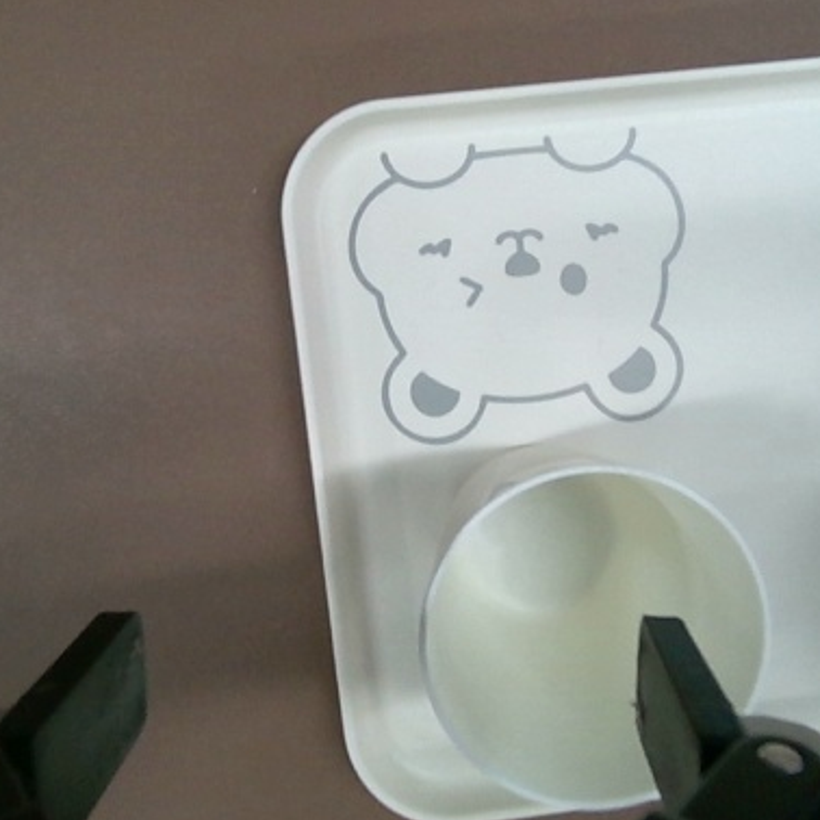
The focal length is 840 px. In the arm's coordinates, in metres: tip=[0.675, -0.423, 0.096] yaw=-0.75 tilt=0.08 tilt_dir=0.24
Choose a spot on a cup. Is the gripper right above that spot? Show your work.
Cup: at (562, 549)
Where the gripper would land: (396, 537)
Error right in the picture ~ 0.052 m
Error up in the picture ~ -0.006 m
Picture right, in the arm's axes = (cos(yaw), sin(yaw)) = (cos(-0.75), sin(-0.75)) = (0.732, -0.682)
Picture up, in the arm's axes = (-sin(yaw), cos(yaw)) = (0.682, 0.732)
Move = error right * picture right + error up * picture up = 0.052 * (0.732, -0.682) + (-0.006) * (0.682, 0.732) = (0.034, -0.040) m
Target = tip + move = (0.675, -0.423) + (0.034, -0.040) = (0.709, -0.463) m
Length of the move = sqrt(0.034**2 + (-0.040)**2) = 0.052 m
Lined up (within 0.02 m)? 0.052 >= 0.02, so no
